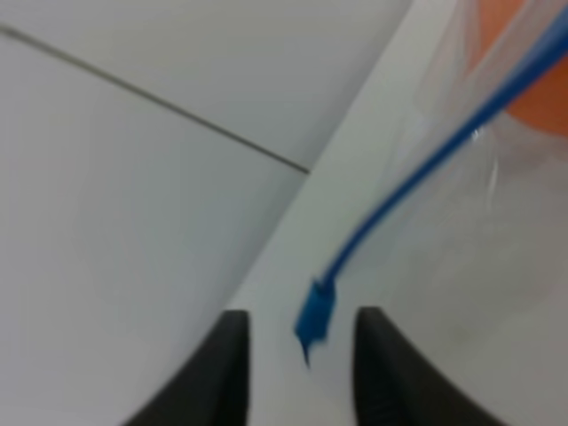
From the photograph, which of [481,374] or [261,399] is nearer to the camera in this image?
[481,374]

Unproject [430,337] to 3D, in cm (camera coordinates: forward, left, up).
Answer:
(24.4, -6.4, -5.5)

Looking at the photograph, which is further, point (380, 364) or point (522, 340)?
point (522, 340)

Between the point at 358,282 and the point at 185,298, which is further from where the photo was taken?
the point at 185,298

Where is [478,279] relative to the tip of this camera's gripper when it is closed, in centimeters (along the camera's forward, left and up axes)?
(10.7, -7.7, 0.3)

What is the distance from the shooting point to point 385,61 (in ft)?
1.201

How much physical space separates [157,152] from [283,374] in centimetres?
16.6

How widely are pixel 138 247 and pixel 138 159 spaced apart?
6.6 centimetres

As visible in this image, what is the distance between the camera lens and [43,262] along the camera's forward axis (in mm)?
363

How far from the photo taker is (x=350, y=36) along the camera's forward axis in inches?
14.48

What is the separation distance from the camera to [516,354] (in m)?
0.203

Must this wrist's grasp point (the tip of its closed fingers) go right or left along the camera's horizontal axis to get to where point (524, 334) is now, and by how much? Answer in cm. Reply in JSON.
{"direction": "right", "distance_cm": 8.5}

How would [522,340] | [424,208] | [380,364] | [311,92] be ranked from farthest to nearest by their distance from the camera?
[311,92] → [424,208] → [522,340] → [380,364]

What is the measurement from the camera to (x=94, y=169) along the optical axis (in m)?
0.346

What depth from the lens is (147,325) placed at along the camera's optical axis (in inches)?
16.52

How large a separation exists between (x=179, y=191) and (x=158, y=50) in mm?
93

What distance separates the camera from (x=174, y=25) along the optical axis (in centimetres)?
33.5

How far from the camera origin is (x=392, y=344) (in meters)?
0.101

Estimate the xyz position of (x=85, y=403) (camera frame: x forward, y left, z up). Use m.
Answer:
(0.433, 0.162, -0.149)

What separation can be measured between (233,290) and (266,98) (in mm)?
151

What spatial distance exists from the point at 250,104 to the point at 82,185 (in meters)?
0.121

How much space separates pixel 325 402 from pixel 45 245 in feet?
0.681

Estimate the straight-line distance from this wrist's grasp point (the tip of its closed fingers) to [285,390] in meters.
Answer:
0.225

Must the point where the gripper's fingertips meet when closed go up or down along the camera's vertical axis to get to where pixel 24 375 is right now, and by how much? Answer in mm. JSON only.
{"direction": "down", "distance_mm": 87}

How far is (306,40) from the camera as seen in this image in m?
0.361

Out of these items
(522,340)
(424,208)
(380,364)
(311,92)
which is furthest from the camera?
(311,92)

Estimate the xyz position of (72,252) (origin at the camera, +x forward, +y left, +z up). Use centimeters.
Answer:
(36.6, 14.6, -2.4)
